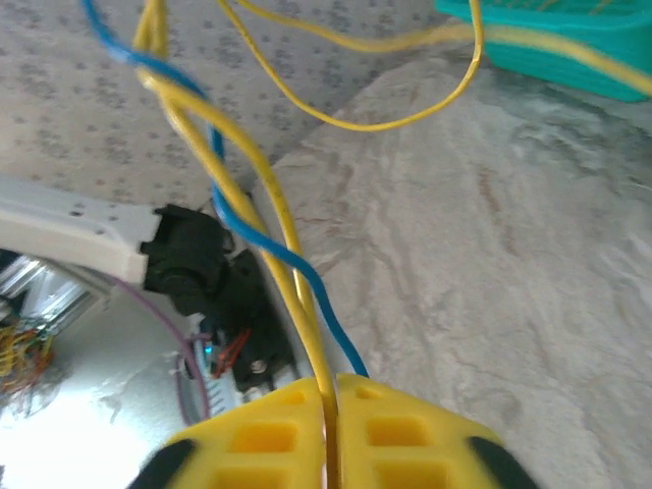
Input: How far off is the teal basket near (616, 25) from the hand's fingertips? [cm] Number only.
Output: 32.9
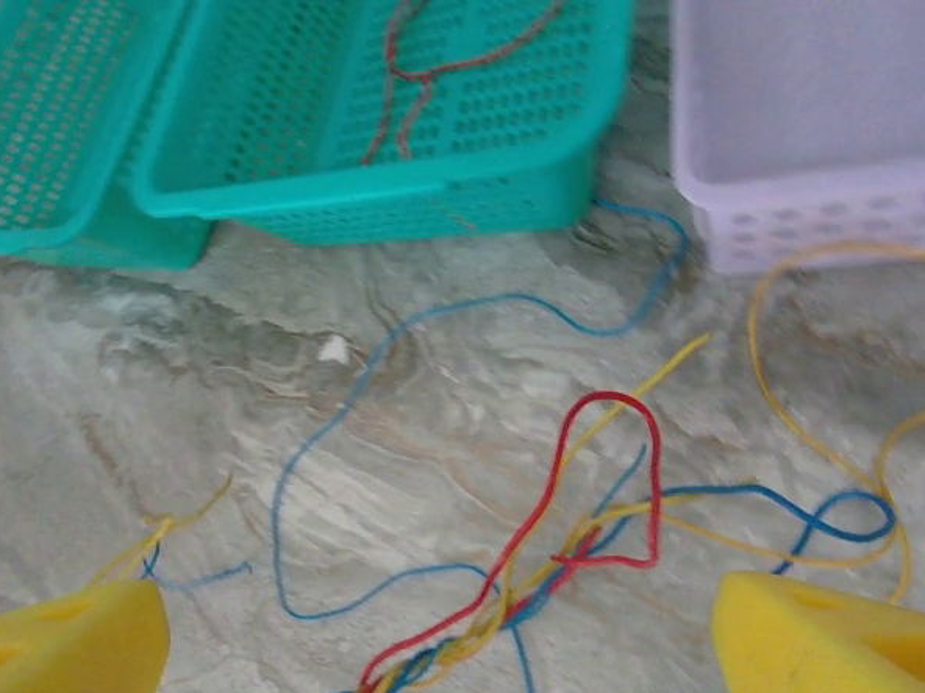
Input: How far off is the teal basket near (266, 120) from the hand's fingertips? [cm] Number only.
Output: 38.1
